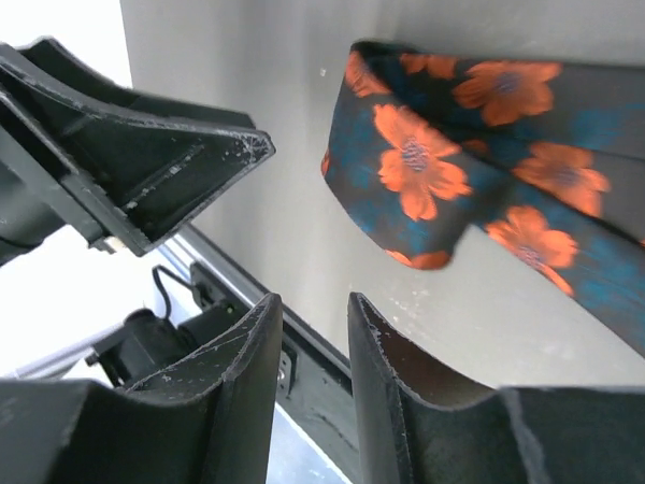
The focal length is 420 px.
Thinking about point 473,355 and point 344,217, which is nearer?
point 473,355

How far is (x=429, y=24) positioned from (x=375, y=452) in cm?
20.6

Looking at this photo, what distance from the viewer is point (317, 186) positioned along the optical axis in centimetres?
32.1

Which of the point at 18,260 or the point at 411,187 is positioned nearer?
the point at 411,187

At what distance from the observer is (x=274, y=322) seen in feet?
0.40

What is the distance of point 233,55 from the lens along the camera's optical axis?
1.114ft

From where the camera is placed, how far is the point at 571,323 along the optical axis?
0.21m

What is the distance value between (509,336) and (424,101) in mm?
142

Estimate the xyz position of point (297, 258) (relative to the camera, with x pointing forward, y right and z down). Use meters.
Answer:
(0.375, -0.022, 0.015)

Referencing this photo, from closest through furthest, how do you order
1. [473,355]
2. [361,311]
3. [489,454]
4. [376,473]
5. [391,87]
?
1. [489,454]
2. [376,473]
3. [361,311]
4. [391,87]
5. [473,355]

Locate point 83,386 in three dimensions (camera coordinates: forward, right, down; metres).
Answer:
(0.034, -0.019, 0.012)

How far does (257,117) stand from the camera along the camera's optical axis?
1.135 feet

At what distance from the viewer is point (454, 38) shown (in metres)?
0.21

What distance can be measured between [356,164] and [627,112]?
0.11m

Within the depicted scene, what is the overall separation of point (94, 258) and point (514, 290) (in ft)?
2.16

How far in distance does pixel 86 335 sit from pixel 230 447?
2.627 feet

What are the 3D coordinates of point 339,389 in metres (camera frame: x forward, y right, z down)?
(0.399, 0.016, 0.140)

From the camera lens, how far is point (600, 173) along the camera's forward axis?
177mm

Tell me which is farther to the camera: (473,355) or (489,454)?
(473,355)

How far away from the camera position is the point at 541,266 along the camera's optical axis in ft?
0.68

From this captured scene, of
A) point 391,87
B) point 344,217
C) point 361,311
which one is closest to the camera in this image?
point 361,311

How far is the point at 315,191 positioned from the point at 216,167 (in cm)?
12.4

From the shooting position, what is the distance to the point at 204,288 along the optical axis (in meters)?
0.53
